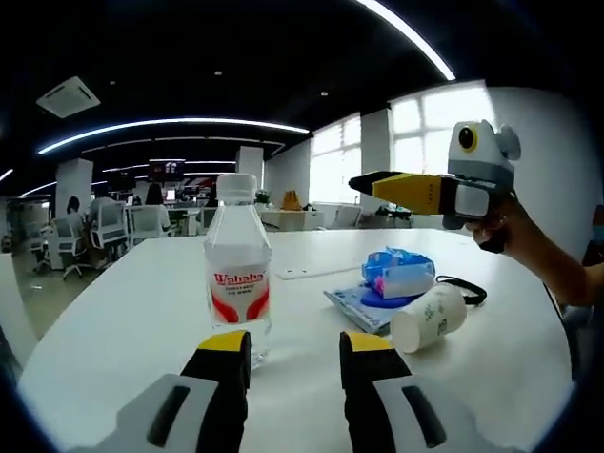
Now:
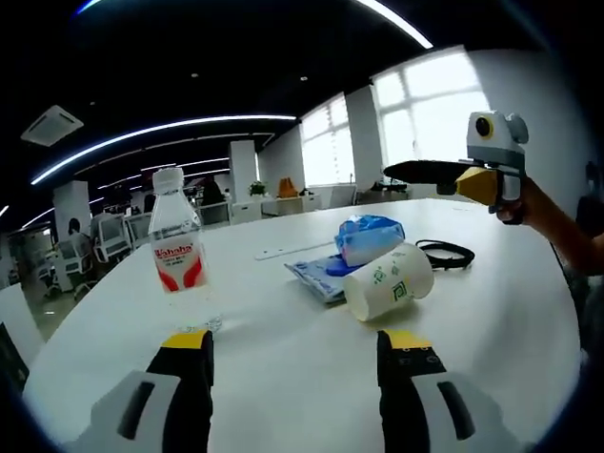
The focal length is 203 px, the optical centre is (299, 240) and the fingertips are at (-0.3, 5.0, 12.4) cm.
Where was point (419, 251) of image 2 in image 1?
[455, 291]
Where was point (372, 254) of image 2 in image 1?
[407, 288]
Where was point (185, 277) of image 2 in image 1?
[249, 309]
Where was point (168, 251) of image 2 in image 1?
[235, 278]
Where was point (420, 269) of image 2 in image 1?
[458, 308]
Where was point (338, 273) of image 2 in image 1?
[374, 304]
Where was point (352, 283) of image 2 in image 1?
[404, 318]
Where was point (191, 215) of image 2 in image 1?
[263, 235]
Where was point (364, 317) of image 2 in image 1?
[412, 349]
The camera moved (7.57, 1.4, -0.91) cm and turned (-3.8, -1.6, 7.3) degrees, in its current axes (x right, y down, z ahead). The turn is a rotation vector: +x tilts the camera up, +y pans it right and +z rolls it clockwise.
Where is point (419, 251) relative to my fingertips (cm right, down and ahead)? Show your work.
In image 1: (455, 291)
Lens distortion: too large to triangulate
Estimated depth ≈ 19.4 cm
Right of the camera ≈ 13.2 cm
Down from the camera ≈ 1.2 cm
Offset = (right, down, depth) − fingertips = (13.2, 1.2, 19.4) − (-0.3, 5.0, 12.4) = (13.5, -3.8, 7.0) cm
Between the fingers? no
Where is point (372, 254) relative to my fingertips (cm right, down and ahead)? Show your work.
In image 1: (407, 288)
Lens distortion: too large to triangulate
Estimated depth ≈ 28.9 cm
Right of the camera ≈ 10.9 cm
Down from the camera ≈ 2.0 cm
Offset = (right, down, depth) − fingertips = (10.9, 2.0, 28.9) − (-0.3, 5.0, 12.4) = (11.2, -3.0, 16.5) cm
Between the fingers? no
